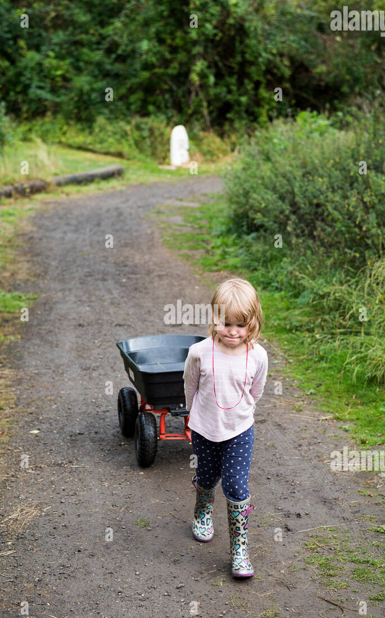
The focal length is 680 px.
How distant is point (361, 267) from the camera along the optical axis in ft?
22.1

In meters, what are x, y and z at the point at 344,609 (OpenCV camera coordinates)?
(0.67, 1.33, 2.95)

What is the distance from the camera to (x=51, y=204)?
40.9ft

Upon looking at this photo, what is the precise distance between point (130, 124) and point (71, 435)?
15.4 metres

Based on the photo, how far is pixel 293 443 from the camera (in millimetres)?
4650

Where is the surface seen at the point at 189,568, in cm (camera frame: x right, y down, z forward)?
(-2, 128, 329)

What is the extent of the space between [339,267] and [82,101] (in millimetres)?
15447

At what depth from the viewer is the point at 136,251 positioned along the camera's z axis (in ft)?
31.7

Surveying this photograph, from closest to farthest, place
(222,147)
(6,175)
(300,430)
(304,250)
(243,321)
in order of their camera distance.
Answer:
1. (243,321)
2. (300,430)
3. (304,250)
4. (6,175)
5. (222,147)

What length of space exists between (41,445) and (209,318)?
309 cm

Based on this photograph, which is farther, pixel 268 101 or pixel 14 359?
pixel 268 101

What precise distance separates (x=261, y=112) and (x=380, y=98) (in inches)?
379

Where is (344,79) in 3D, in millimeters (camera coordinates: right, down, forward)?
(4204, -6350, 19082)

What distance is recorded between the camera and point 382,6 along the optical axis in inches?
688

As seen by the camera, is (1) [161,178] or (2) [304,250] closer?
(2) [304,250]

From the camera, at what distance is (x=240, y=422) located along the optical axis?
10.6ft

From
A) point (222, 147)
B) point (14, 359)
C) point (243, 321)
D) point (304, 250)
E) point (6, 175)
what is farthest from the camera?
point (222, 147)

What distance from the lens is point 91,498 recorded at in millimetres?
3956

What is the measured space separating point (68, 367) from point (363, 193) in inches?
137

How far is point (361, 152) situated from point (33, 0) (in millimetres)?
17867

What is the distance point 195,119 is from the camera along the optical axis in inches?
740

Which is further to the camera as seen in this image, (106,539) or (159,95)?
(159,95)

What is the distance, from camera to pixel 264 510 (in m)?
3.82
